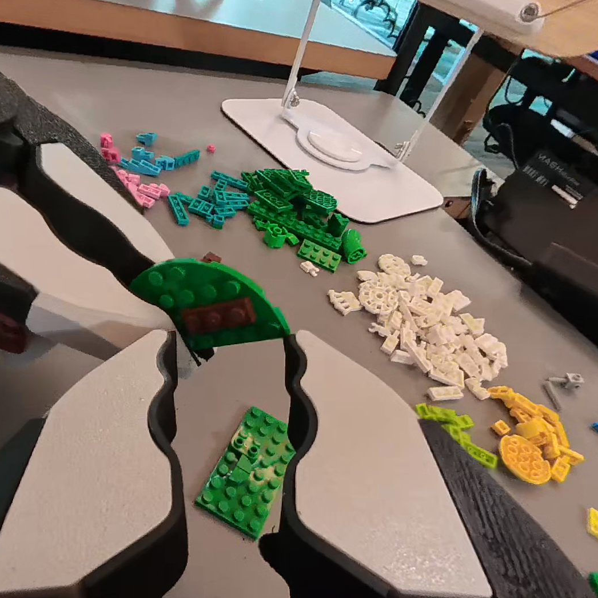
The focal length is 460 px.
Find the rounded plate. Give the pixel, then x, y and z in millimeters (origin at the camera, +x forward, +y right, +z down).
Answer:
(208, 306), at (144, -29, 3)

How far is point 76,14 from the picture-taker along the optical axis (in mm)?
474

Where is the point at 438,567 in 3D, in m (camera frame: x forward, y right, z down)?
(0.064, 0.020, 0.039)

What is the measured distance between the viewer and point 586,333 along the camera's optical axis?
0.447 meters

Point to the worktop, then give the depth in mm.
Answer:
(102, 95), 446 mm

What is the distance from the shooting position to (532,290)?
18.36 inches

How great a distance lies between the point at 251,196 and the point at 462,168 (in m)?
0.351

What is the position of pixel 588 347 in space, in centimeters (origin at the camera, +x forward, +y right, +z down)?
(42.3, 23.8, 4.7)

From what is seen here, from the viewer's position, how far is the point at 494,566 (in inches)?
2.59

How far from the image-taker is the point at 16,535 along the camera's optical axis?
60 millimetres

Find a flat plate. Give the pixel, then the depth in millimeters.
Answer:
[244, 470], 206 millimeters

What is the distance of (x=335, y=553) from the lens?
6.4 centimetres

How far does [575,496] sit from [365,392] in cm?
25.6

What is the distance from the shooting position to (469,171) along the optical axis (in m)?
0.654

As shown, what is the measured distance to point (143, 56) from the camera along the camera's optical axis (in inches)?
21.95
